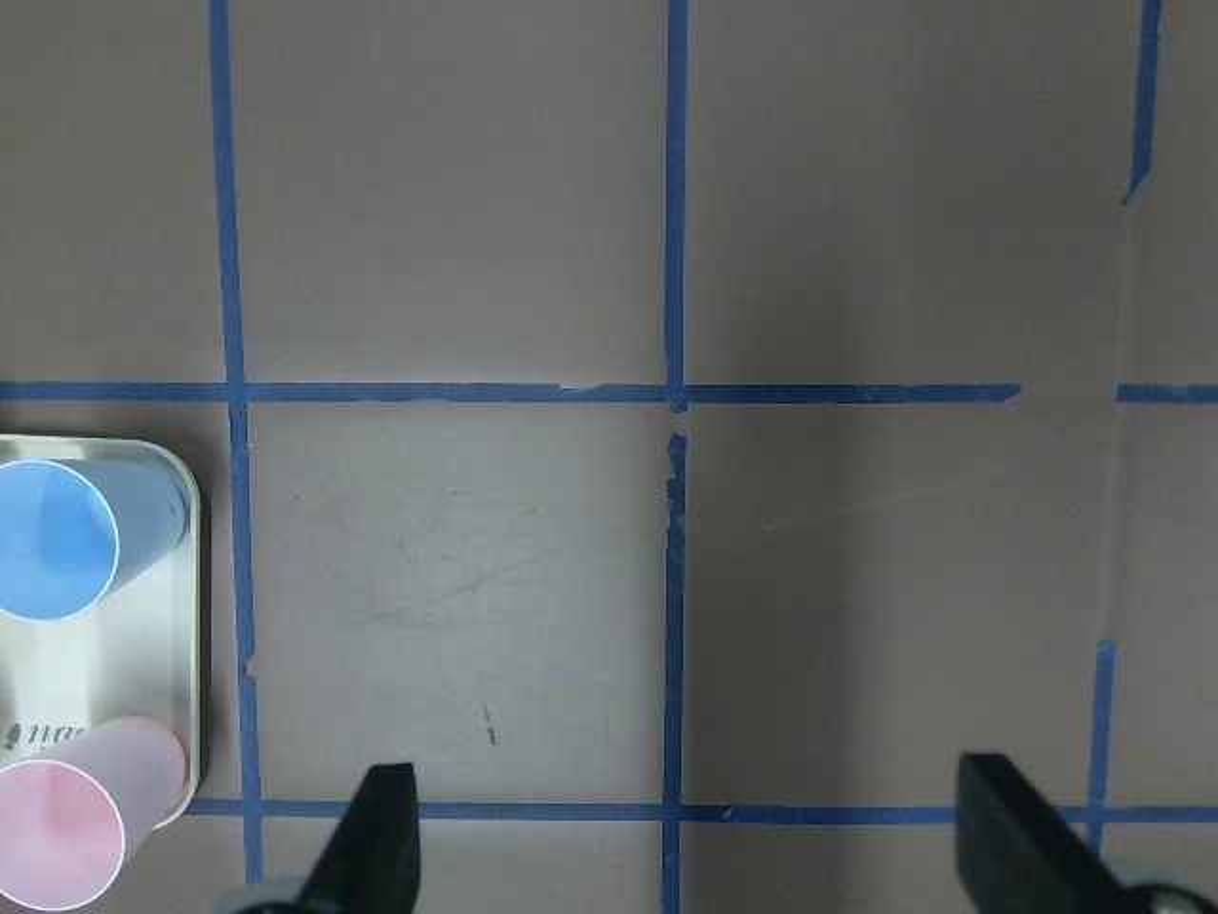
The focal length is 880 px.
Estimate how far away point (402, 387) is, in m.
0.483
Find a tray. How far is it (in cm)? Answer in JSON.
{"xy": [120, 657], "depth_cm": 49.9}
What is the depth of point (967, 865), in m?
0.141
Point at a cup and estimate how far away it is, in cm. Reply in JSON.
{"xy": [86, 524], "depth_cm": 46.3}
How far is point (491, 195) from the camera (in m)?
0.472
